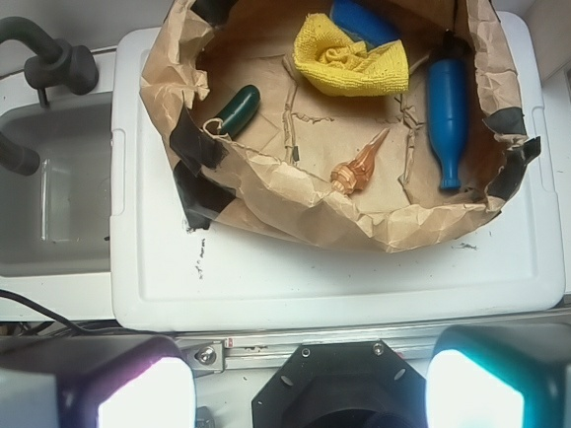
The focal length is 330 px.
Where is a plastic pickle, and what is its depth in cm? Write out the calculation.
Location: (237, 109)
Edges: (228, 102), (249, 122)
Apparent size = sqrt((249 - 228)**2 + (122 - 102)**2) = 29 px
Physical size ~ 2.4 cm
Depth = focal length * physical size / apparent size = 330 * 2.4 / 29 = 27.3 cm
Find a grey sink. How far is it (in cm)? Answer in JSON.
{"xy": [48, 187], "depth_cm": 31.5}
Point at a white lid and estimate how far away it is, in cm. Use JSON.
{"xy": [336, 282], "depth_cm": 28.5}
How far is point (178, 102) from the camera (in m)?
0.201
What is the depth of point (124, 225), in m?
0.298
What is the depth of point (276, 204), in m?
0.187
